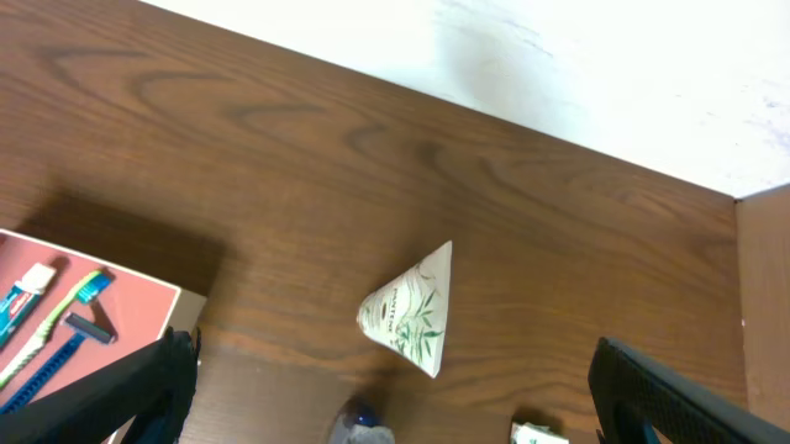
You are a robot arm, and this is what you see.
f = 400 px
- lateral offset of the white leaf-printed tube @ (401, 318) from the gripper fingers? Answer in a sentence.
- Measured sideways from the fingers, the position of the white leaf-printed tube @ (401, 318) is 0.6 cm right.
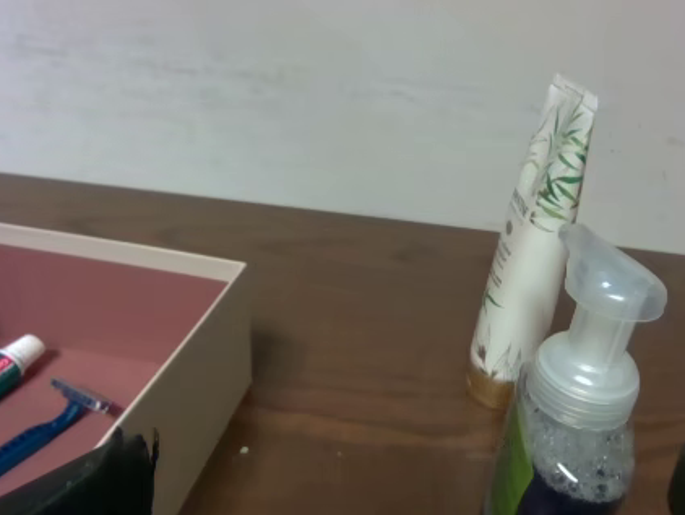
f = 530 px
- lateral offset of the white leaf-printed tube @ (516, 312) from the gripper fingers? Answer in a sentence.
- Measured sideways from the fingers, the position of the white leaf-printed tube is 6.4 cm right.
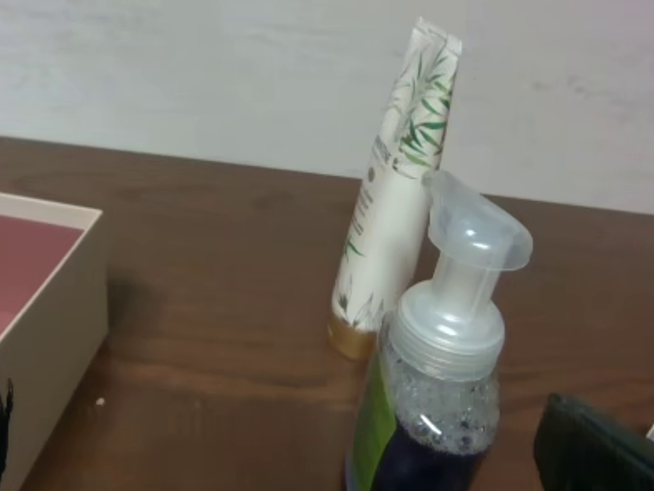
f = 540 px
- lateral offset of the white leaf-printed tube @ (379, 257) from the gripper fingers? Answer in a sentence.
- Measured sideways from the fingers, the position of the white leaf-printed tube is 6.4 cm right.
